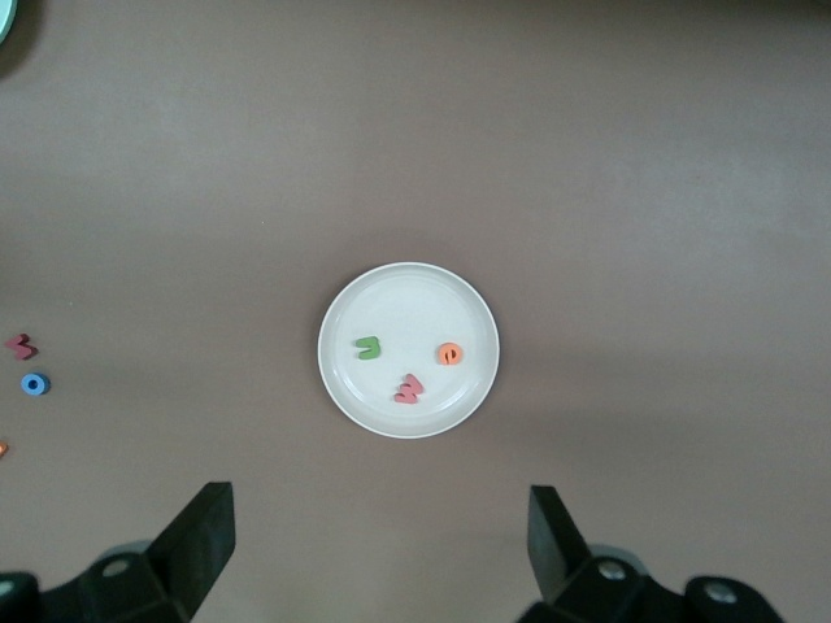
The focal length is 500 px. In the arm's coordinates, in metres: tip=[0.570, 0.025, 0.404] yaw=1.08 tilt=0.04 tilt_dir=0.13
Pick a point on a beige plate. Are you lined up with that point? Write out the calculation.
Beige plate: pixel (408, 292)
Going straight down, the gripper lands at: (397, 314)
Gap right in the image ≈ 0.012 m
Gap up in the image ≈ 0.024 m
Image right, in the arm's axes = (cos(yaw), sin(yaw)) = (cos(1.08), sin(1.08)) = (0.471, 0.882)
Image up, in the arm's axes = (-sin(yaw), cos(yaw)) = (-0.882, 0.471)
Move = gap right * image right + gap up * image up = 0.012 * (0.471, 0.882) + 0.024 * (-0.882, 0.471) = (-0.016, 0.022) m
Goal = tip + move = (0.570, 0.025) + (-0.016, 0.022) = (0.554, 0.047) m
Distance to move = sqrt((-0.016)^2 + 0.022^2) = 0.027 m
Lined up (within 0.02 m)? 0.027 >= 0.02, so no
